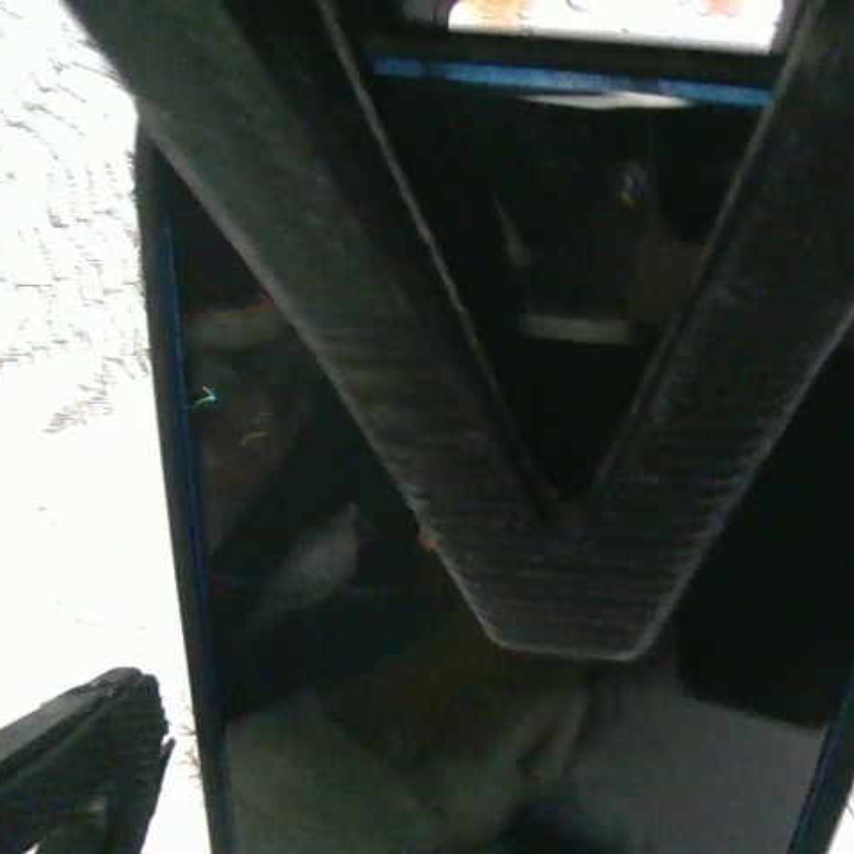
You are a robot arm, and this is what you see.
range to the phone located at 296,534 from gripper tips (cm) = 3.6
